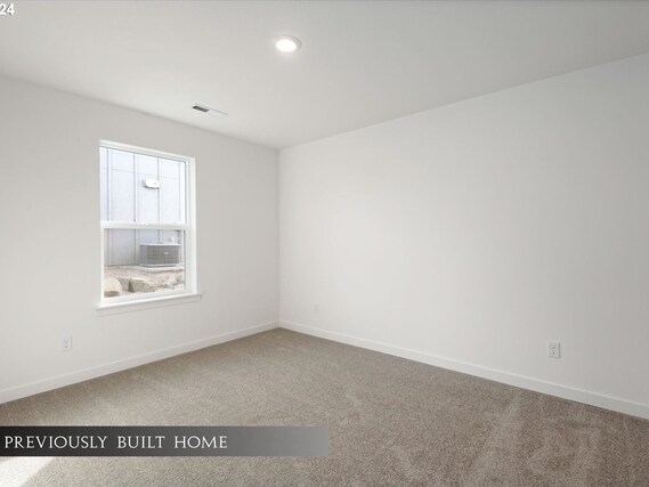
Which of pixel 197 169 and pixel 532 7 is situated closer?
pixel 532 7

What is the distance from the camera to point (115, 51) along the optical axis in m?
2.31

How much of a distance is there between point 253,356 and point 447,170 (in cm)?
264

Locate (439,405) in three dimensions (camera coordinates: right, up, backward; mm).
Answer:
(840, -1177, -2566)

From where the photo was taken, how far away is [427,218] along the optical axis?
3.39 metres

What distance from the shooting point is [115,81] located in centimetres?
274

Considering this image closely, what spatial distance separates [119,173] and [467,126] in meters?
3.24

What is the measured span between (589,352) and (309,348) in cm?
251

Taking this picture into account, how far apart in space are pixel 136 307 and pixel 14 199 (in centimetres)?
130

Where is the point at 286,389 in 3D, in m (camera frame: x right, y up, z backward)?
(-0.30, -1.18, -2.87)

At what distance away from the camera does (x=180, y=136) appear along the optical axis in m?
3.73

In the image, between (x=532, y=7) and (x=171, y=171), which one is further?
(x=171, y=171)

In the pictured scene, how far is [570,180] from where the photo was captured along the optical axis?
261cm

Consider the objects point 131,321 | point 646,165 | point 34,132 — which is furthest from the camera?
point 131,321

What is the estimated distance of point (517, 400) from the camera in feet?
8.56

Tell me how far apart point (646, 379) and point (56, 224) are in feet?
14.7

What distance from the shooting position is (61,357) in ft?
9.63

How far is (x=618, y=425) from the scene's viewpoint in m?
2.24

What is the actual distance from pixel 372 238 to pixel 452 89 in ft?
5.33

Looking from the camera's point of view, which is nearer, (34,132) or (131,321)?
(34,132)

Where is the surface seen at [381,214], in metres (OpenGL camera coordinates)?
(0.61, 0.30, -3.75)

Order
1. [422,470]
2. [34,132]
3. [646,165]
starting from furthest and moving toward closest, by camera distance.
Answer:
1. [34,132]
2. [646,165]
3. [422,470]

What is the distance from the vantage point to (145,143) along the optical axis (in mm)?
3459
